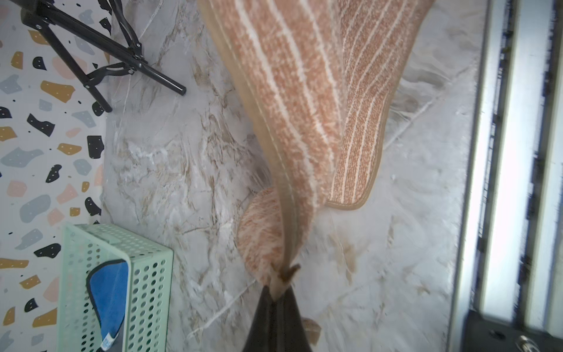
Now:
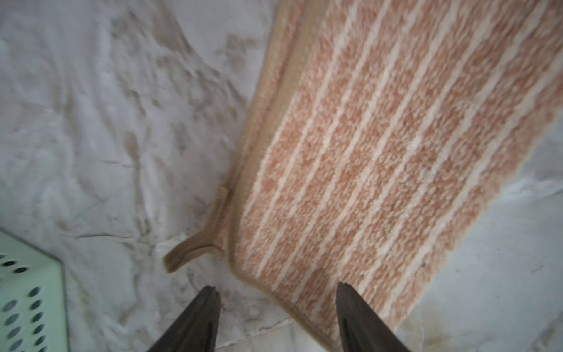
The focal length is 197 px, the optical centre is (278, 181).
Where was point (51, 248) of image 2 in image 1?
[169, 243]
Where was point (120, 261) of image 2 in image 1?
[202, 242]
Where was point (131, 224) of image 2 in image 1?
[209, 220]
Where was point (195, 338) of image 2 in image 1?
on the gripper
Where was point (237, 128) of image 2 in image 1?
[252, 165]
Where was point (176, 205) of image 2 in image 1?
[229, 205]
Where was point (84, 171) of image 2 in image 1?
[191, 198]
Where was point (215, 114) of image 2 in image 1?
[244, 162]
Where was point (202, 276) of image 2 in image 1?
[240, 240]
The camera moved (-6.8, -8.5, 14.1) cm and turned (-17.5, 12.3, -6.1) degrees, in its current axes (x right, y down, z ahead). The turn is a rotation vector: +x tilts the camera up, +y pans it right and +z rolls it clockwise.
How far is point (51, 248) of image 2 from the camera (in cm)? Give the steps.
Match in image 1: (169, 243)
Lens distortion: small
With the camera's turn undone = (169, 243) rotated by (17.5, -12.3, 6.1) degrees = (108, 170)
Parallax in y = 170 − 248 = -78 px
Pixels from centre = 170 − 181 = -11 px
Depth = (focal length × move down − pixels from centre × move ahead) ÷ parallax = (197 × (-8.5) − (-11) × 14.1) ÷ (-78) = (-1674.5 − (-155.1)) ÷ (-78) = -1519.4 ÷ (-78) = 19.5 cm
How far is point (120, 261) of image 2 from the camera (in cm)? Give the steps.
Match in image 1: (202, 242)
Lens distortion: small
With the camera's turn undone = (202, 242) rotated by (17.5, -12.3, 6.1) degrees = (149, 172)
Parallax in y = 172 − 261 = -89 px
Pixels from centre = 172 − 181 = -9 px
Depth = (focal length × move down − pixels from centre × move ahead) ÷ parallax = (197 × (-8.5) − (-9) × 14.1) ÷ (-89) = (-1674.5 − (-126.9)) ÷ (-89) = -1547.6 ÷ (-89) = 17.4 cm
